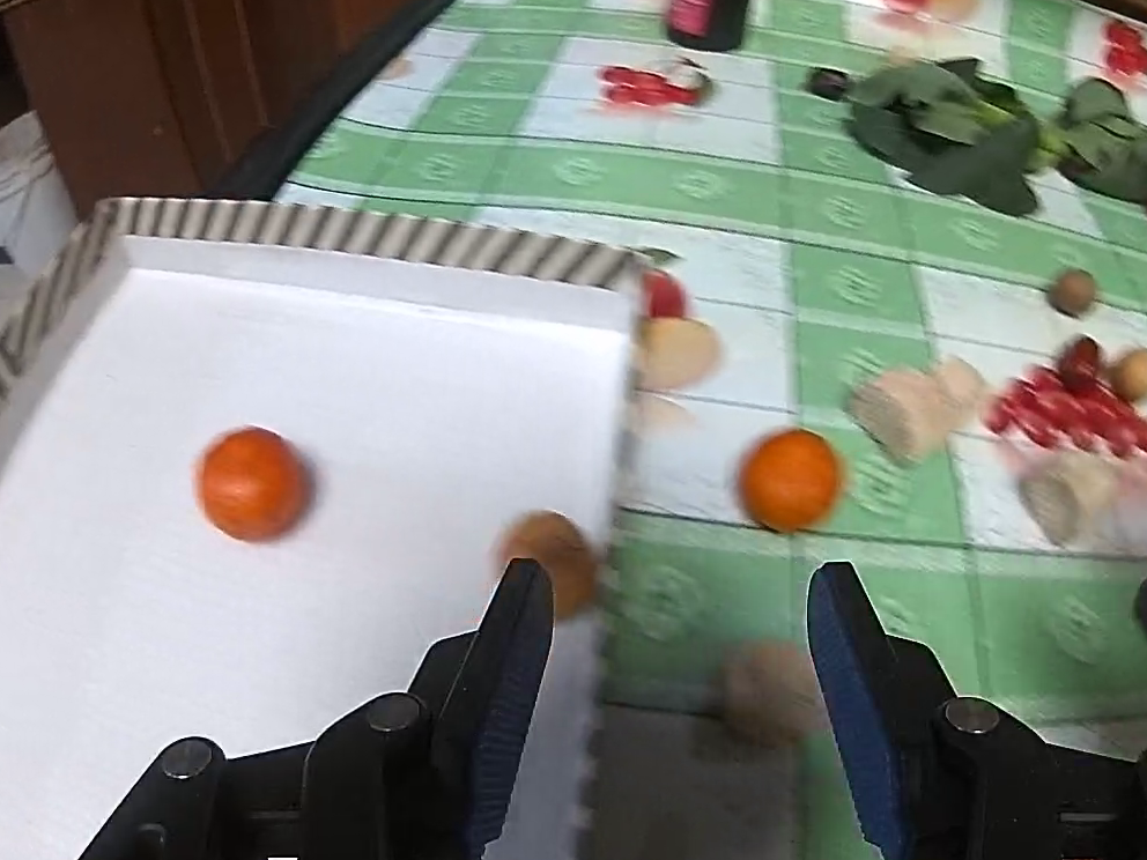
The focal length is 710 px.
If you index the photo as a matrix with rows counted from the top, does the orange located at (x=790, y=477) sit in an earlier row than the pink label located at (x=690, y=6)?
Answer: no
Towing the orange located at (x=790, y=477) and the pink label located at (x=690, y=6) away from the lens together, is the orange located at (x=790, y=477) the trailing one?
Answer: yes
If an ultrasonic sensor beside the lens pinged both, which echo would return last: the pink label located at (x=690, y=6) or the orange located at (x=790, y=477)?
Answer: the pink label
